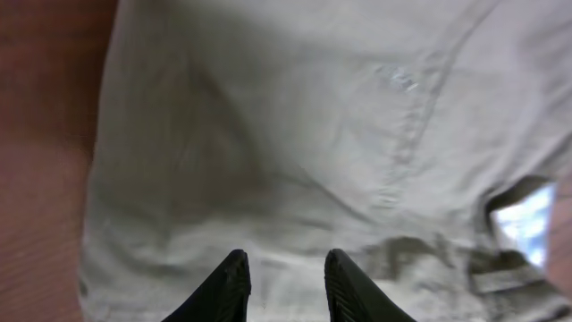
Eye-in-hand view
The gripper needs to line up with the flat cloth seen at x=313, y=134; what side-to-side move does that take (cm)? Count left as positive.
-1.6
Tell me how far into the scene the flat cloth seen at x=313, y=134 sits, measured from the camera. Give it in cm.
18.3
